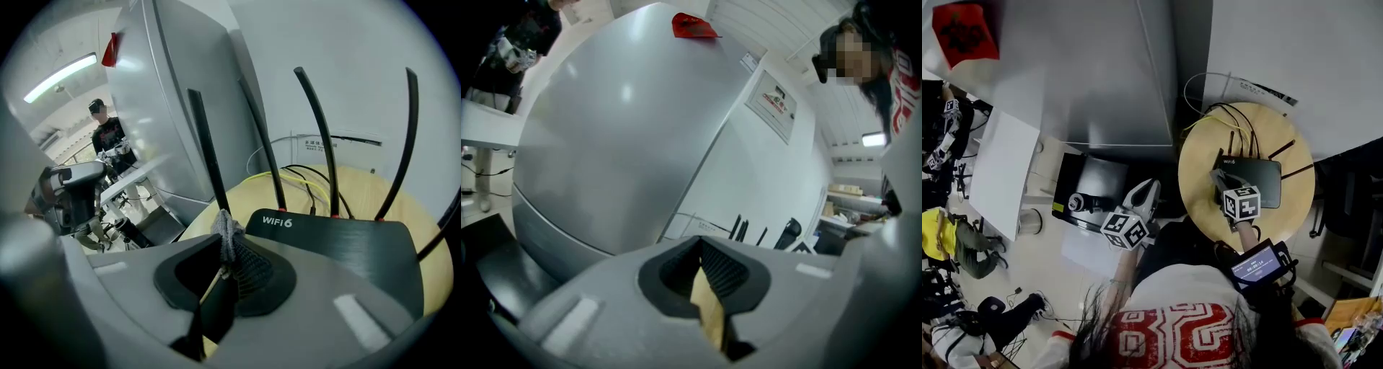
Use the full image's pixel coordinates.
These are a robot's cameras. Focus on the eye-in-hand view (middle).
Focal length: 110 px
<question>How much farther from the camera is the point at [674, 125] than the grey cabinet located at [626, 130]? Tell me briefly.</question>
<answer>3.1 cm.</answer>
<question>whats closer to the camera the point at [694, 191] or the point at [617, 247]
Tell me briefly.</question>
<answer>The point at [617, 247], it seems.</answer>
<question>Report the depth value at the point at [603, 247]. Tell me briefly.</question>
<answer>Close to 20.1 cm.</answer>
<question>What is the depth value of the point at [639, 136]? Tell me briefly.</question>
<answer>It's 19.5 cm away.</answer>
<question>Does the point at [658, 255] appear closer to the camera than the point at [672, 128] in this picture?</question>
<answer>yep</answer>
